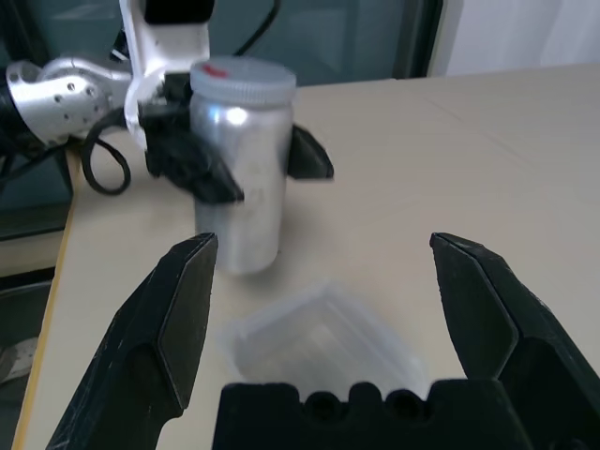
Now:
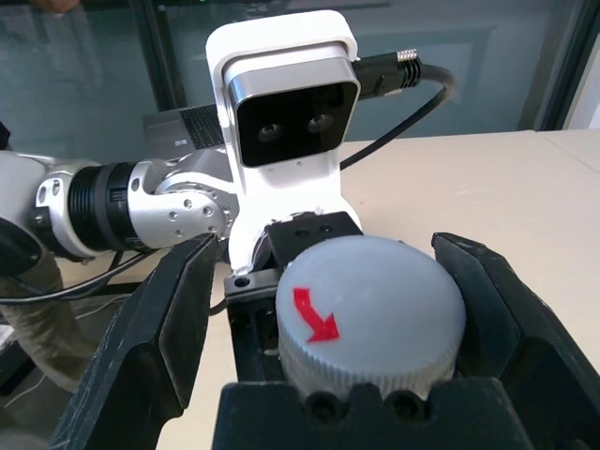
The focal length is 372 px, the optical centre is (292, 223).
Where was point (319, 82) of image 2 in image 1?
out of view
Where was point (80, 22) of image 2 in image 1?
out of view
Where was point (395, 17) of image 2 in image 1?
out of view
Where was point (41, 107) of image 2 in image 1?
out of view
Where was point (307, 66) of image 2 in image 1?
out of view
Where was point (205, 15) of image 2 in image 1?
out of view
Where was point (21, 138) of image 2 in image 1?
out of view
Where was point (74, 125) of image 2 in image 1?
out of view
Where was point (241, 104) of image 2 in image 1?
out of view
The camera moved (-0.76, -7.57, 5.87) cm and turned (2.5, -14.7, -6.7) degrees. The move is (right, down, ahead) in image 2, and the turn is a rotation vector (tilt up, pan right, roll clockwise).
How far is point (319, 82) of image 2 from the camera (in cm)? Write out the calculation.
Match in image 1: out of view, so can't triangulate
Depth by eye ~ 12.9 cm
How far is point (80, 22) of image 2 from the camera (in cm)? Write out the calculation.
Match in image 1: out of view, so can't triangulate
Depth by eye ~ 104.2 cm
